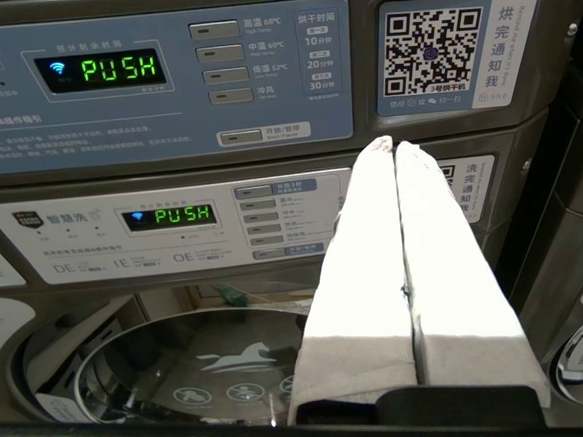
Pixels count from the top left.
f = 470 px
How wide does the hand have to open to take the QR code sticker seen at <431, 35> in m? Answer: 0.064
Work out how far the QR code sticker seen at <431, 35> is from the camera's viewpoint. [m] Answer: 0.305
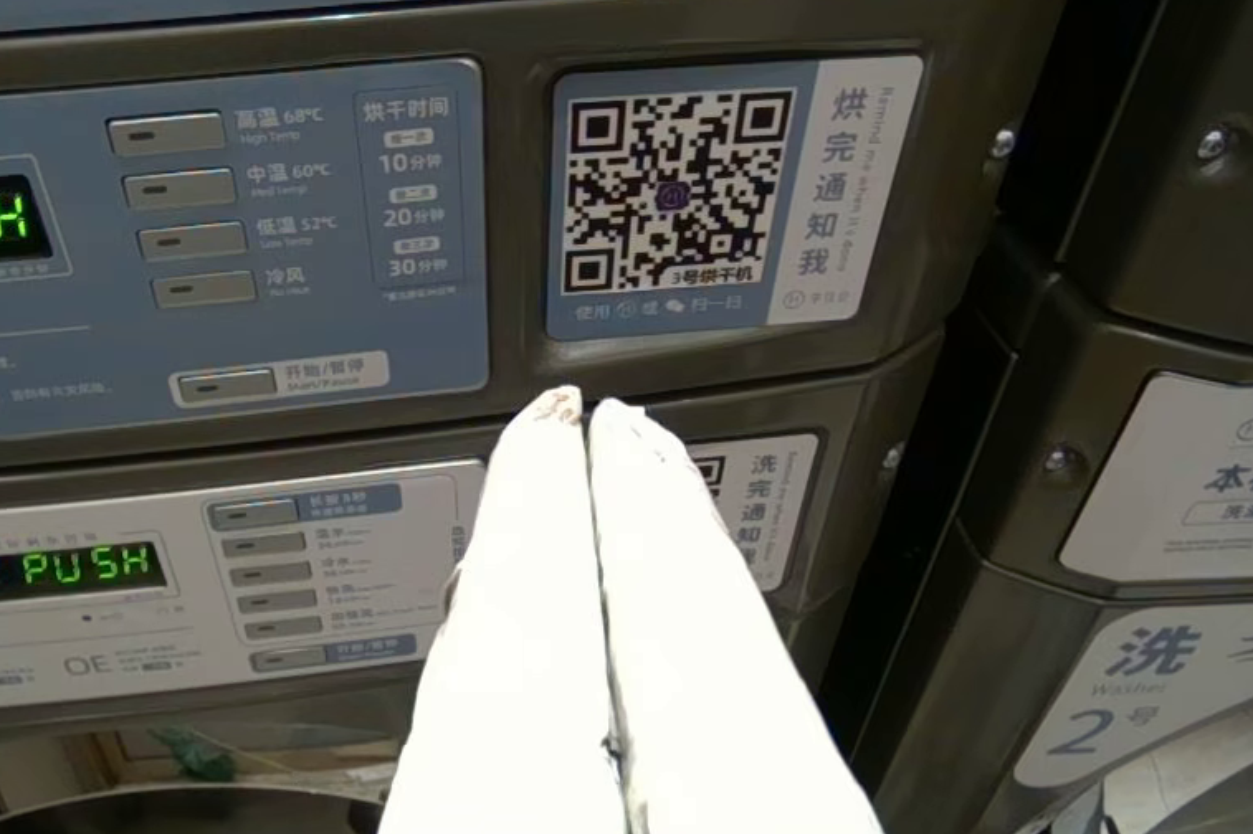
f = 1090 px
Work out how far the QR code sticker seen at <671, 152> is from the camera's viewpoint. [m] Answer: 0.304
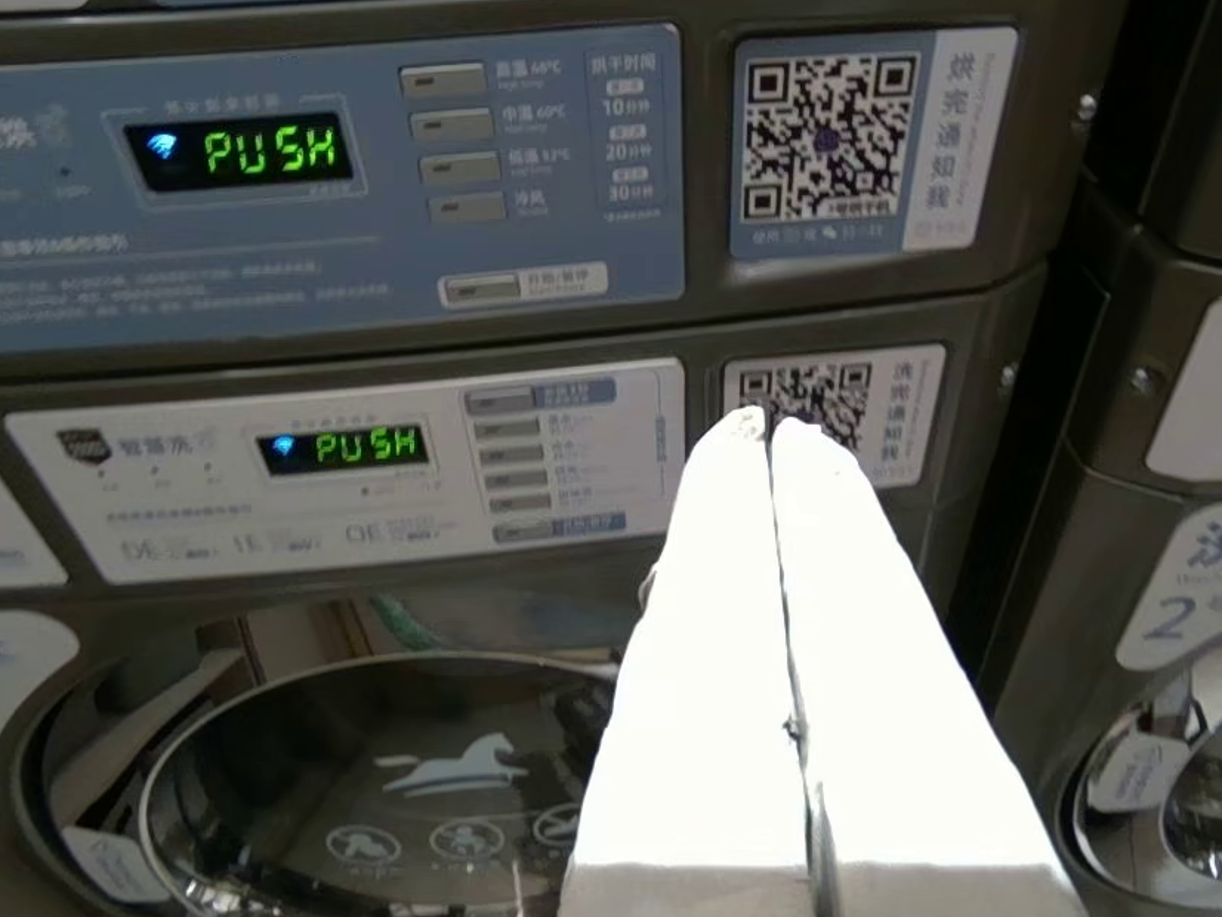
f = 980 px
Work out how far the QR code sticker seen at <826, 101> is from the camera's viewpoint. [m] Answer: 0.355
